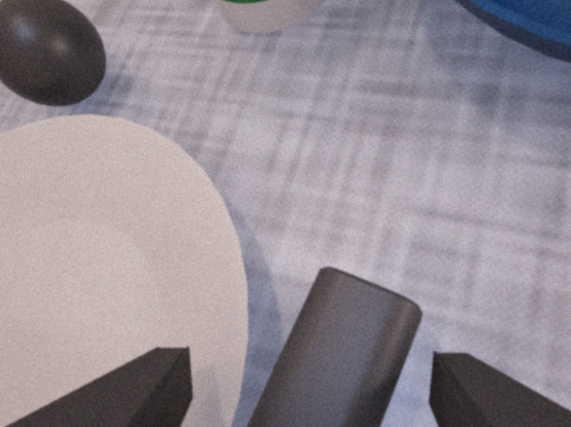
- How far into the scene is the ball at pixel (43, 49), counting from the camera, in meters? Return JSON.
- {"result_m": 0.154}
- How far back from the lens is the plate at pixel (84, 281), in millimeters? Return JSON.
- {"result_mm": 146}
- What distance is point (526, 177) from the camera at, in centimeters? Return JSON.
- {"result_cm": 12.1}
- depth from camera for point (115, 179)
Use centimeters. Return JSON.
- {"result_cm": 15.0}
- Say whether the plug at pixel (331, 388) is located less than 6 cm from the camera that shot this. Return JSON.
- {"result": false}
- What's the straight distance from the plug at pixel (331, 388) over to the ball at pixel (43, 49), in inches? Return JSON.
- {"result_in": 6.0}
